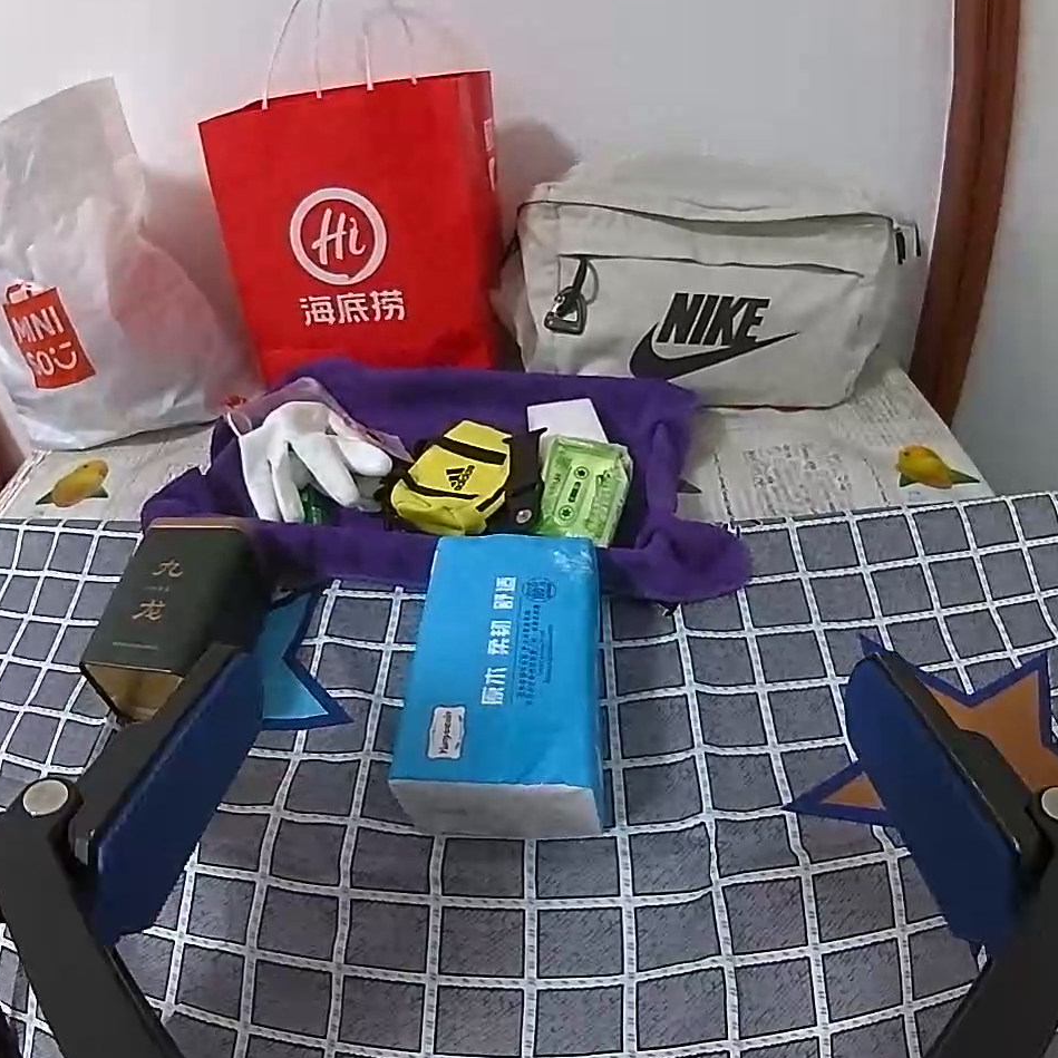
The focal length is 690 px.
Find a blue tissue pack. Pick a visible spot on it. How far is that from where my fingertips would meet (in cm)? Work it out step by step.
Where the fingertips would meet: at (560, 645), depth ≈ 12.9 cm
Blue tissue pack: at (500, 726), depth ≈ 28.0 cm
Ahead = object depth - fingertip depth = 28.0 - 12.9 = 15.1 cm
Right of the fingertips ≈ -2.5 cm
Down from the fingertips ≈ 8.0 cm
Straight-line distance = √(ahead² + right² + down²) = √(15.1² + (-2.5)² + 8.0²) = 17.3 cm
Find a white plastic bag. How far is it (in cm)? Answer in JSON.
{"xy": [104, 333], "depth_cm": 47.9}
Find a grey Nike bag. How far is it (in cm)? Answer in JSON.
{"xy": [741, 282], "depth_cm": 53.7}
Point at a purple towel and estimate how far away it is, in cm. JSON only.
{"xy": [667, 560], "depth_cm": 39.7}
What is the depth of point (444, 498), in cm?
45.1
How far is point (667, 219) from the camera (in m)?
0.539
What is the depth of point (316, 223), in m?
0.518
